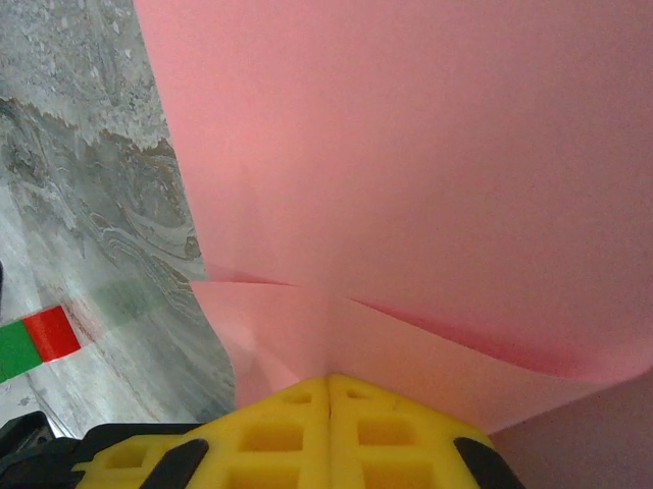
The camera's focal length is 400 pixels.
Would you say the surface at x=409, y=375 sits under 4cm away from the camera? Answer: no
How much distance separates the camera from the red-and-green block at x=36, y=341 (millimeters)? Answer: That's 252mm.
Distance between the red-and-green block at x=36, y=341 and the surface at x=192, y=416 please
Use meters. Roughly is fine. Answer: My estimate is 0.16m.
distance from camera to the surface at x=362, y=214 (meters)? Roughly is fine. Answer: Looks like 0.07m.
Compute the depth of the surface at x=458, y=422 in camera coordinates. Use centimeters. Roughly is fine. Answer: Estimated at 7cm.
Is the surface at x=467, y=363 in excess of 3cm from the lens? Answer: yes
